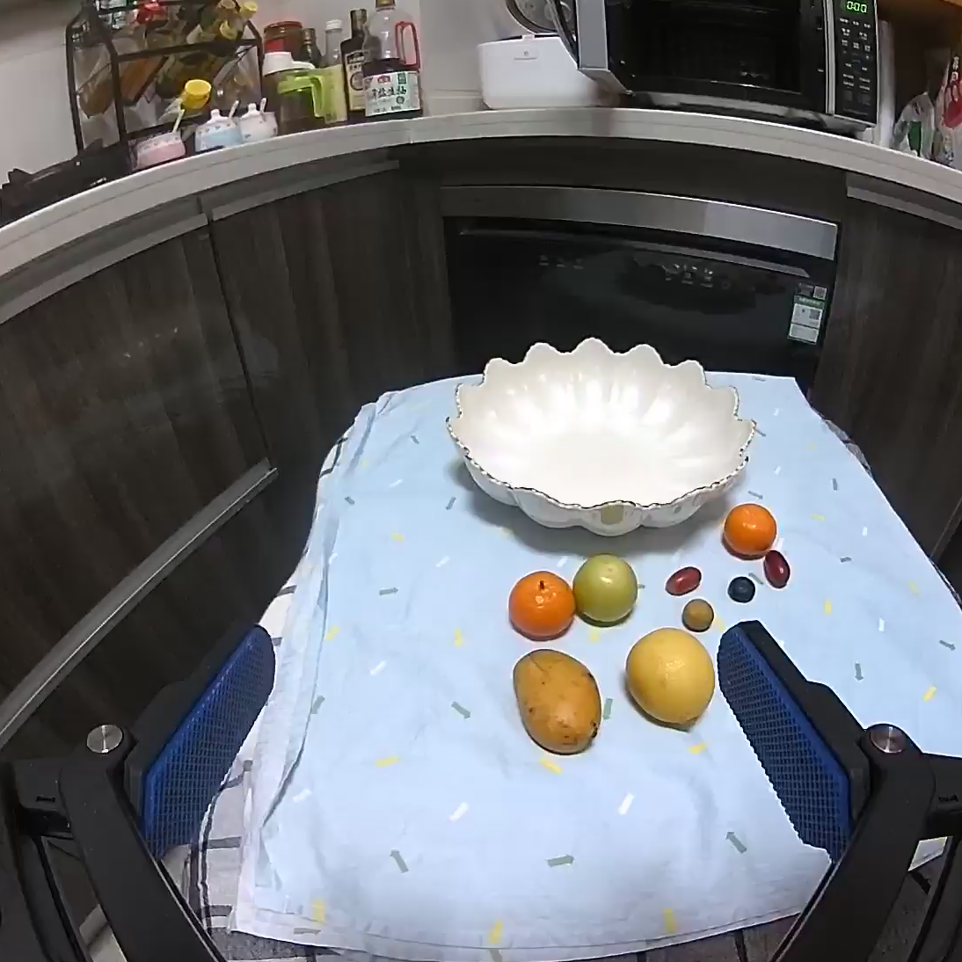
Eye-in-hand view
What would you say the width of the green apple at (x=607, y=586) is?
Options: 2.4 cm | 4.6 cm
4.6 cm
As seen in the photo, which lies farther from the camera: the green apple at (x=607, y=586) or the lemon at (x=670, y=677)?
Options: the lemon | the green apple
the green apple
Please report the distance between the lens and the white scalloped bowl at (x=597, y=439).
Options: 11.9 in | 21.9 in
21.9 in
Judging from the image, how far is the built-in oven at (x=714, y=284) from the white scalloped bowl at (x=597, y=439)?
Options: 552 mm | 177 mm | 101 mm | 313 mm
313 mm
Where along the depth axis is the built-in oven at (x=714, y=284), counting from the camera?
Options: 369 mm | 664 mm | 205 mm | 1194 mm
664 mm
